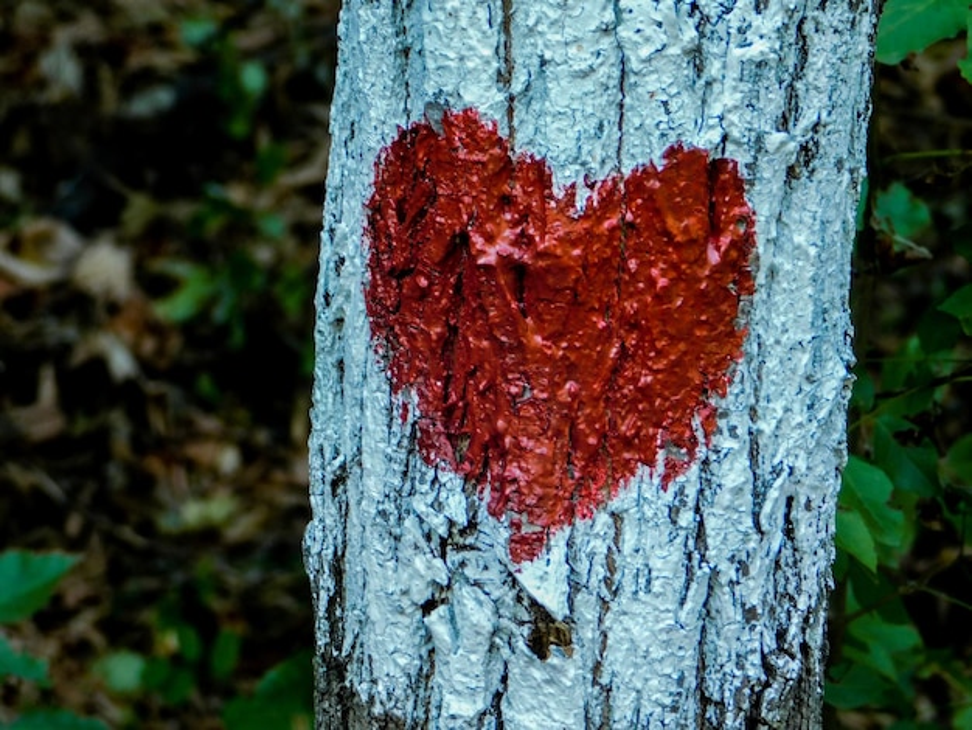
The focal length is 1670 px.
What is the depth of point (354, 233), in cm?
65.8
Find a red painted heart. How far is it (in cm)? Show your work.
Location: (553, 316)
Endpoints: (382, 154), (696, 449)
Span in pixels = √((696 − 382)² + (449 − 154)²) = 431 px
True span ≈ 16.2 cm
Distance from the camera = focal length × true span ÷ span in pixels = 1670 × 16.2 ÷ 431 = 62.8 cm
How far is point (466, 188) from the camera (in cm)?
61.9
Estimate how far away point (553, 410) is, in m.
0.629
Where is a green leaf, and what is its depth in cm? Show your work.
Location: (873, 500)
Endpoints: (850, 458), (896, 545)
Span in pixels = √((896 − 850)² + (545 − 458)²) = 98 px
True span ≈ 4.5 cm
Distance from the camera = focal length × true span ÷ span in pixels = 1670 × 4.5 ÷ 98 = 76.7 cm
